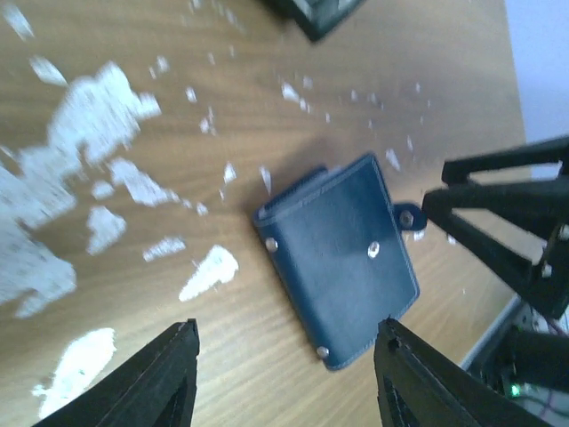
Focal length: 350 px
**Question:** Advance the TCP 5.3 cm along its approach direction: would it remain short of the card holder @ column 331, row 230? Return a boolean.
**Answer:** true

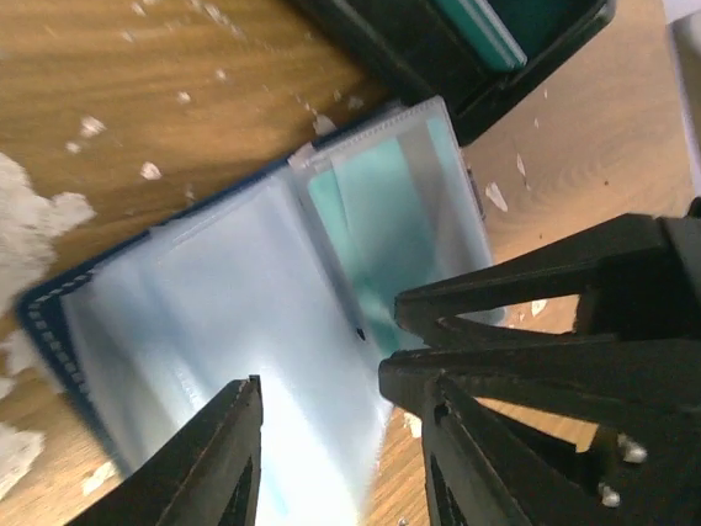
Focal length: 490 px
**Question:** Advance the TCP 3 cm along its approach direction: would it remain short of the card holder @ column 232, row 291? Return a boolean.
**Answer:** true

